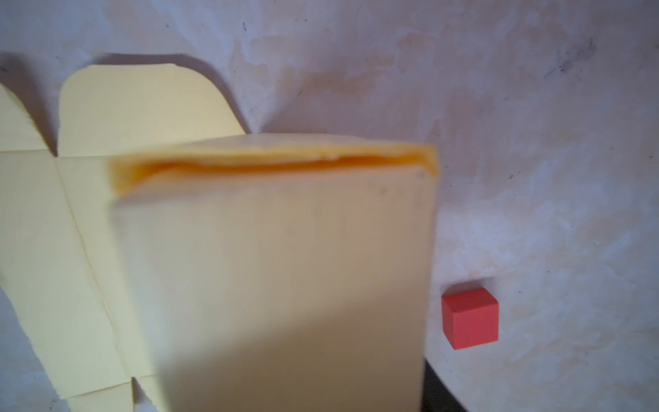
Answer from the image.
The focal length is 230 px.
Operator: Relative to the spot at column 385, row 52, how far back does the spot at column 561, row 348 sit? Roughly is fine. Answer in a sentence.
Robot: Subtracting the depth of the spot at column 385, row 52 from that of the spot at column 561, row 348 gives 6 centimetres.
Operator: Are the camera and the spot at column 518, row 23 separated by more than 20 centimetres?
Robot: No.
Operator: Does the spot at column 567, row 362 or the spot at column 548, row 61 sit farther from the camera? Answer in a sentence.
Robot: Measured from the camera, the farther of the spot at column 567, row 362 and the spot at column 548, row 61 is the spot at column 567, row 362.
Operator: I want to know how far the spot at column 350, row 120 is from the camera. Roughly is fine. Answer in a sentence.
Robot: The camera's distance to the spot at column 350, row 120 comes out to 12 centimetres.
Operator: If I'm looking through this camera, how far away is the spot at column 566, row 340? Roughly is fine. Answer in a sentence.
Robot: Seen from the camera, the spot at column 566, row 340 lies at a depth of 18 centimetres.
